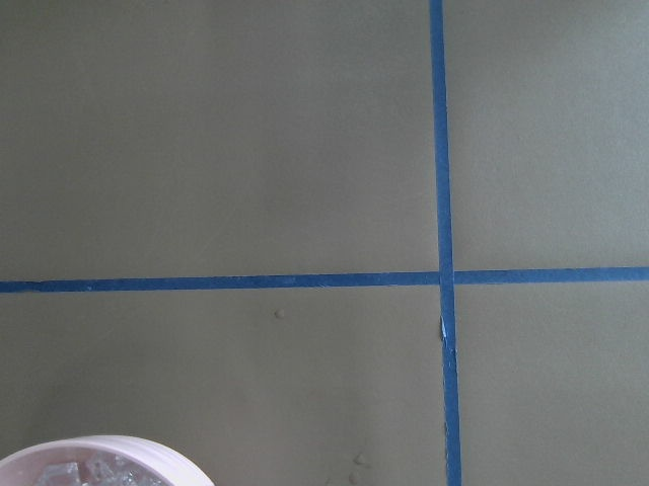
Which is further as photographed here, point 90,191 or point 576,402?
point 90,191

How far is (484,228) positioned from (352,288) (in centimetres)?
11.0

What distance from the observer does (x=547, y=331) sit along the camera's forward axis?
34.4 cm

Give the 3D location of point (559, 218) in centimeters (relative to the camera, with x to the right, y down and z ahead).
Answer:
(17.4, -1.7, 35.0)

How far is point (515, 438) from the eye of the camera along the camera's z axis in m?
0.339

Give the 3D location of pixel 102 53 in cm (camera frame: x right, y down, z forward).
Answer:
(-19.4, -16.4, 40.7)

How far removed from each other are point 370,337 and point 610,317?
0.573 feet

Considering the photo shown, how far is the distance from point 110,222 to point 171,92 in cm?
12.1

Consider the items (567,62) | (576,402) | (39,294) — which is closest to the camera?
(576,402)

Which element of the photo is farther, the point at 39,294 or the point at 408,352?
the point at 39,294

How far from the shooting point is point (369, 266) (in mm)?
363

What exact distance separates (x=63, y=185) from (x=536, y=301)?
15.55 inches

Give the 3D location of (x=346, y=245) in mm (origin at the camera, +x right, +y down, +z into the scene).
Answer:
(16, 3, 367)

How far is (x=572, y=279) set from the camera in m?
0.345

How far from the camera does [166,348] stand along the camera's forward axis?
37.6 cm

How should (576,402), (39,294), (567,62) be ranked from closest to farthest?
(576,402) < (567,62) < (39,294)

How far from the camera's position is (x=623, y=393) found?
33.4 centimetres

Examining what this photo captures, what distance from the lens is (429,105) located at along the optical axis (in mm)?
369

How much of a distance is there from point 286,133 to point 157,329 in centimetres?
19.0

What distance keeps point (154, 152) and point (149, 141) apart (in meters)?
0.011

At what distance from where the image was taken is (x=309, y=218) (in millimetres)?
372

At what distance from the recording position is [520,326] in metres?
0.346
